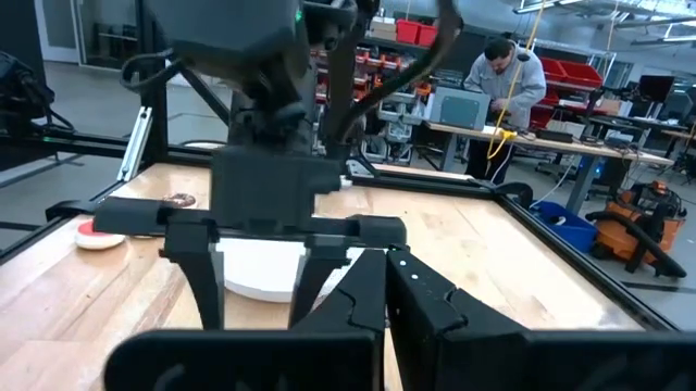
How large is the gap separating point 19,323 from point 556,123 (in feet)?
9.220

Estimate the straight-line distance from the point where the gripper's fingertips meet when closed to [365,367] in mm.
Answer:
76

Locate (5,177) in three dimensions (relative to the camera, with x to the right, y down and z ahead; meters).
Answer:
(-2.136, -0.120, 2.155)

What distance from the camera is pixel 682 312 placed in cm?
185.2

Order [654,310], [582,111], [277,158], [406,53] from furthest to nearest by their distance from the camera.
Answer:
[582,111]
[406,53]
[654,310]
[277,158]

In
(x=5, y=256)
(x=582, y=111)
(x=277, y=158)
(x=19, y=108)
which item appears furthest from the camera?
(x=582, y=111)

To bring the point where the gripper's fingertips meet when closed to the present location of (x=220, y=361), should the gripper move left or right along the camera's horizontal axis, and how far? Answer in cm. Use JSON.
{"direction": "left", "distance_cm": 2.3}

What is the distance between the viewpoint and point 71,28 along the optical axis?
157.25 inches

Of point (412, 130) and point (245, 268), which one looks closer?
point (245, 268)

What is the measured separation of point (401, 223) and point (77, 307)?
306 millimetres

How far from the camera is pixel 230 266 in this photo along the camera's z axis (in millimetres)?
390

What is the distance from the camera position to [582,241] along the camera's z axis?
230.2cm

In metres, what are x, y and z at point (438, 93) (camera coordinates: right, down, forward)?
(0.531, -0.613, 2.078)

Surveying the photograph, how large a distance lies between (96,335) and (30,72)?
0.610 meters

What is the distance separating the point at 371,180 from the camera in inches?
28.84

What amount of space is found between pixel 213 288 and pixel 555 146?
2.437 meters

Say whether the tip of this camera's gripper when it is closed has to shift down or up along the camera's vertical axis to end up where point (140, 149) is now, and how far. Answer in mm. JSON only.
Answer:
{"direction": "up", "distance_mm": 102}

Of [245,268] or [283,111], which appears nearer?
[283,111]

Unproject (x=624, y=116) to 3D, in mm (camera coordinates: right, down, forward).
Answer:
(2485, -725, 3127)

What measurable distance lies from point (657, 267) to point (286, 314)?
2.698 metres

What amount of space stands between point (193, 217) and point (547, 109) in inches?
142.67

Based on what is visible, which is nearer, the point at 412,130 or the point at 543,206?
the point at 412,130

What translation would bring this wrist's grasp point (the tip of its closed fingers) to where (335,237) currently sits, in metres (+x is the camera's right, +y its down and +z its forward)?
(-0.019, 0.006, 0.104)

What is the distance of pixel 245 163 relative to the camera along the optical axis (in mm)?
183

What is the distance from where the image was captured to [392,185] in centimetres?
73.8

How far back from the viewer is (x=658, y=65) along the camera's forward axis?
3963 millimetres

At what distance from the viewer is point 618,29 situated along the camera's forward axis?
13.068 ft
